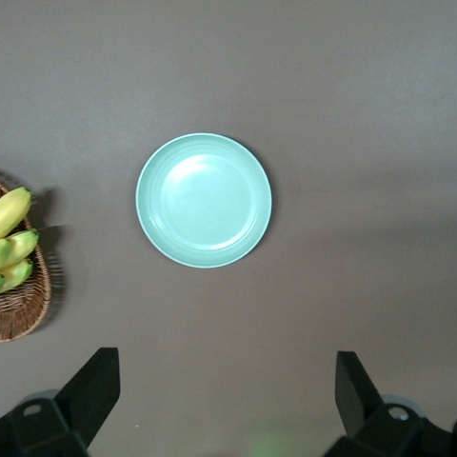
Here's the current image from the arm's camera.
Operator: Say whether the arm needs to shift left or right to align with the pale mint-green plate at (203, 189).
Robot: left
Operator: if the hand moves 80 cm straight ahead, does it still fall short of the pale mint-green plate
Return a boolean.
Robot: False
Operator: How big a vertical shift, in the gripper frame, aims the gripper at the pale mint-green plate, in cm? A rough figure will do. Just the number. Positive means up.
Robot: +9
